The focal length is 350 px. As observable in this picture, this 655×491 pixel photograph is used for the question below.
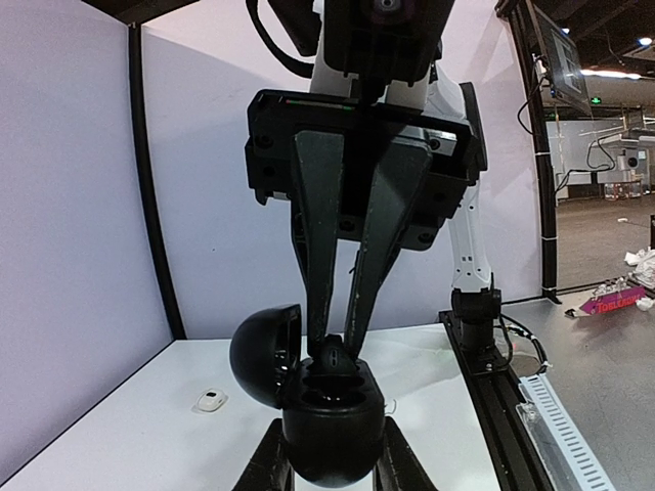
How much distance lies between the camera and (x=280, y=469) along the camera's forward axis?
2.70 inches

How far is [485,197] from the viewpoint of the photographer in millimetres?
760

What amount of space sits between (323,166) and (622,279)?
844mm

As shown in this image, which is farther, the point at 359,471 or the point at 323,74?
the point at 323,74

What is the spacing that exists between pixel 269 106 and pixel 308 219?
0.057 meters

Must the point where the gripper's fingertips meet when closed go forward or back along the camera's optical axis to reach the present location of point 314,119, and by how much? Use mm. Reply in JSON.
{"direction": "forward", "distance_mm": 42}

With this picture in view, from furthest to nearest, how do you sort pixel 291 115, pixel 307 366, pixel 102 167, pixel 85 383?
1. pixel 102 167
2. pixel 85 383
3. pixel 291 115
4. pixel 307 366

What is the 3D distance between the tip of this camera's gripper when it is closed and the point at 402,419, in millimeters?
434

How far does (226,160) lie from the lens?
2.796 ft

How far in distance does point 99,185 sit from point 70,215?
127 millimetres

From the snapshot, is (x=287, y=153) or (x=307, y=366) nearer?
(x=307, y=366)

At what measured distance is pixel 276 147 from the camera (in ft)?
0.470

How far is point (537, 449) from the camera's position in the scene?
12.72 inches

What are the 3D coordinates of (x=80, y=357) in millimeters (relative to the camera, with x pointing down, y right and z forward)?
(235, -511, 602)

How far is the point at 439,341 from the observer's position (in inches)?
26.92

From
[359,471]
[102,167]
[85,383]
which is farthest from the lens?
[102,167]

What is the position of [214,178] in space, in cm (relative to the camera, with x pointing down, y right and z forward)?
(-17.7, -27.3, 86.7)

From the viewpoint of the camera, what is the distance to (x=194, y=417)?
1.734 ft

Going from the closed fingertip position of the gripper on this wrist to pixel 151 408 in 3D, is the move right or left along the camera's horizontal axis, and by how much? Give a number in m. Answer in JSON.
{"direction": "left", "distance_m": 0.320}

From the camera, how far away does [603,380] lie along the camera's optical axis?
1.302 ft

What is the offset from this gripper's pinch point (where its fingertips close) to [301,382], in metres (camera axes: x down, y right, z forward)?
(-0.021, -0.007, -0.010)

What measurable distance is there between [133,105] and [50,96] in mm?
303

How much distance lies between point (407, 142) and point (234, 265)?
32.26 inches

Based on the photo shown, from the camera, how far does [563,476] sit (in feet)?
0.880

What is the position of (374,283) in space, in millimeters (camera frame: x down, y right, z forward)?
(12, 17, 111)

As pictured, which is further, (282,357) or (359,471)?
(282,357)

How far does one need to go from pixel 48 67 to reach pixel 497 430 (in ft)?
3.492
